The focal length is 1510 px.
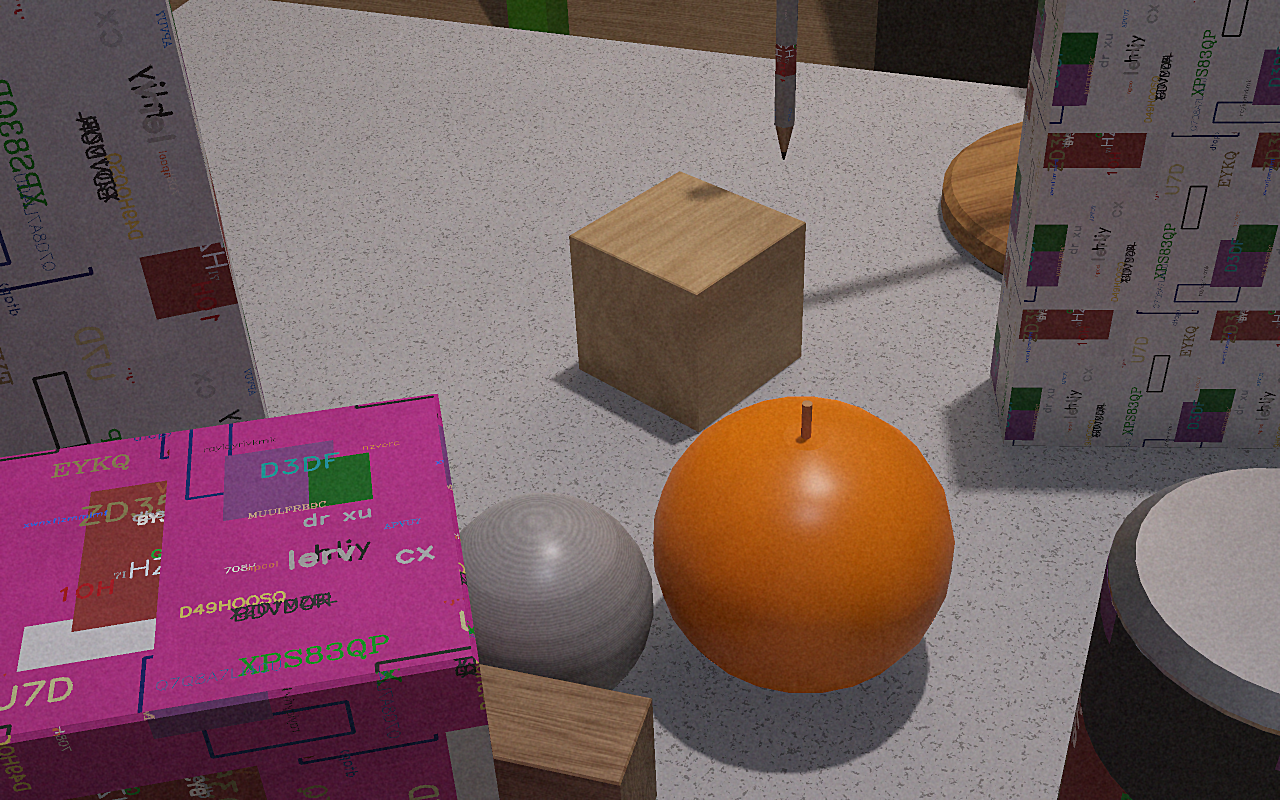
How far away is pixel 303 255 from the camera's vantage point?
0.584 m

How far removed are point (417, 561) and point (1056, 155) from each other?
255 millimetres

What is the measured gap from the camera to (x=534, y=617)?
36.2 centimetres

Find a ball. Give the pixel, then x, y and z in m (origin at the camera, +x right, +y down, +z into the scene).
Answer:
(557, 590), at (-0.020, 0.046, 0.363)

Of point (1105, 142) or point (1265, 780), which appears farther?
point (1105, 142)

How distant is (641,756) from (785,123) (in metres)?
0.237

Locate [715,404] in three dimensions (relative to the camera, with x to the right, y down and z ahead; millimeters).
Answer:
(24, 1, 489)

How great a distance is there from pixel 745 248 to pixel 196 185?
0.579 feet

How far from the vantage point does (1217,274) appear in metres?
0.433

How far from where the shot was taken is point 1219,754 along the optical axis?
24.6 cm

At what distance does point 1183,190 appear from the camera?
418 mm

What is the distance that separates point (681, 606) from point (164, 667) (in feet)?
0.599

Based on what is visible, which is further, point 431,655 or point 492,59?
point 492,59

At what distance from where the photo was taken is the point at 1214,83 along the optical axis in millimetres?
398

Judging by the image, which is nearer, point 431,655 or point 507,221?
point 431,655

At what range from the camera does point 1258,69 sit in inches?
15.54

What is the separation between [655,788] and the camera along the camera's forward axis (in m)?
0.371

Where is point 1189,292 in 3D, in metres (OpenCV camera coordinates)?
(0.160, -0.031, 0.438)
